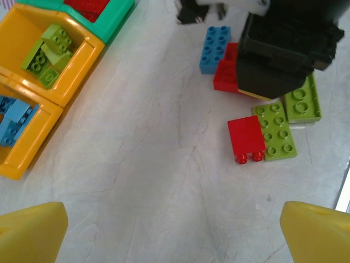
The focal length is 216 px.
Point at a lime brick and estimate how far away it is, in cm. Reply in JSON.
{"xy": [277, 130], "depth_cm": 23.4}
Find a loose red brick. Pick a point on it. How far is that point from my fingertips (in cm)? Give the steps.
Where the fingertips would meet: at (173, 213), depth ≈ 9.3 cm
Loose red brick: at (246, 136), depth ≈ 22.0 cm
Forward = object depth - fingertip depth = 22.0 - 9.3 = 12.7 cm
Right of the fingertips ≈ 7.6 cm
Down from the fingertips ≈ -3.0 cm
Total distance = sqrt(forward^2 + right^2 + down^2) = sqrt(12.7^2 + 7.6^2 + (-3.0)^2) = 15.1 cm
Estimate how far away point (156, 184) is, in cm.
26.5
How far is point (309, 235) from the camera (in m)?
0.076
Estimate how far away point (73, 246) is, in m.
0.270
